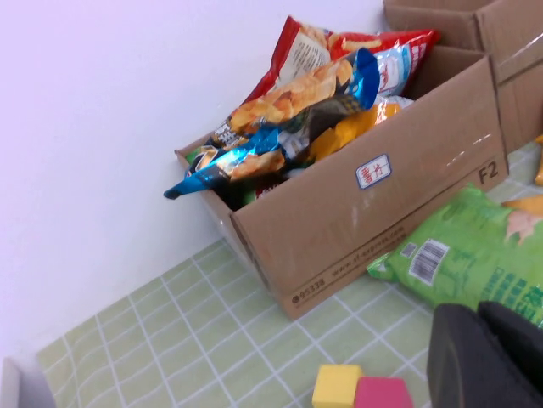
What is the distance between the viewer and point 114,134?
2.083 feet

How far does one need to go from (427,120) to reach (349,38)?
13.8cm

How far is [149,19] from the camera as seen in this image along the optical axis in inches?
23.63

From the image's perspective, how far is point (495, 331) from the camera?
9.7cm

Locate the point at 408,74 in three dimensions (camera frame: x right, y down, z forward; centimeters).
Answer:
(15.8, -15.6, 58.4)

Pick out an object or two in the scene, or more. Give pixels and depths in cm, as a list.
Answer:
- green bag [475, 246]: 44.4 cm

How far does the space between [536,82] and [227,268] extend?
1.413 feet

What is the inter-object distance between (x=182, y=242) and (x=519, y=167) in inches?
17.47

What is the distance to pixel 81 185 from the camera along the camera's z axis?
0.643 m

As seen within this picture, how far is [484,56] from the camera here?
510mm

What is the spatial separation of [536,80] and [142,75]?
0.454 meters

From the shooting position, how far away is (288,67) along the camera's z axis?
0.574 m

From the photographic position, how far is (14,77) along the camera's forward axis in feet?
1.864

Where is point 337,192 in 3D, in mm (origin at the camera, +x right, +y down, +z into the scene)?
(67, -19, 498)

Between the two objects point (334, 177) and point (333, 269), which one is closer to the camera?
point (334, 177)

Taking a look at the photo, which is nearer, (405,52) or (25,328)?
(405,52)

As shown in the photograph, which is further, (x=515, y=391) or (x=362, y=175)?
(x=362, y=175)

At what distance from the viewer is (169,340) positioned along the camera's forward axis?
615 millimetres
